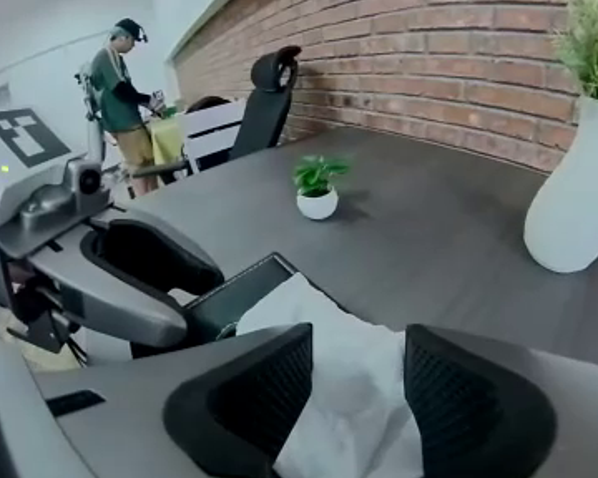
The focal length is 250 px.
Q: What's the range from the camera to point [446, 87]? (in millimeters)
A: 468 mm.
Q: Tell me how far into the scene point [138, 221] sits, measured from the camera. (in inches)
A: 7.6 in.
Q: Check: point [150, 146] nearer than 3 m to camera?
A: Yes.
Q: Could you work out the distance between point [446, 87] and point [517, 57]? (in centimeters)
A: 18.8 cm.
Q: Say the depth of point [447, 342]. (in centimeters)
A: 7.6 cm.
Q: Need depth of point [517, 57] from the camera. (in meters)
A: 0.296 m.
